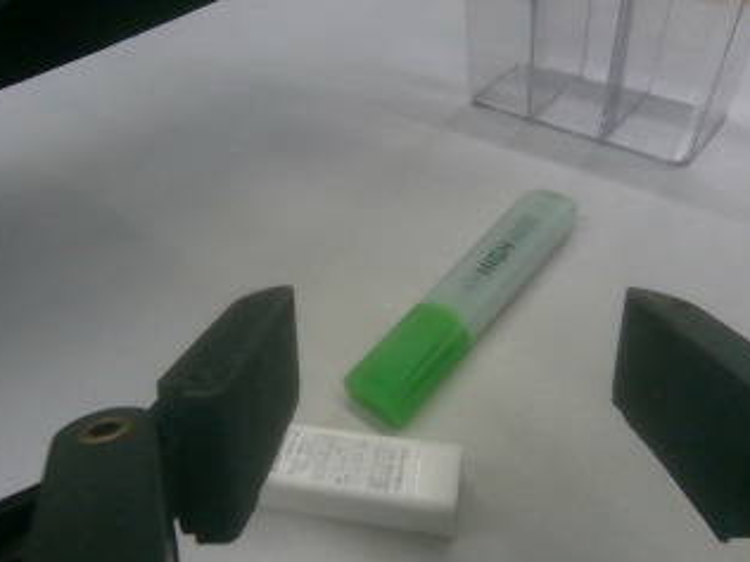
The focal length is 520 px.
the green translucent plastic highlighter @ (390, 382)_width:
2.3 cm
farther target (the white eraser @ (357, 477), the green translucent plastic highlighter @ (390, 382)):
the green translucent plastic highlighter
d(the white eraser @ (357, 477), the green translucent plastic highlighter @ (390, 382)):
3.7 cm
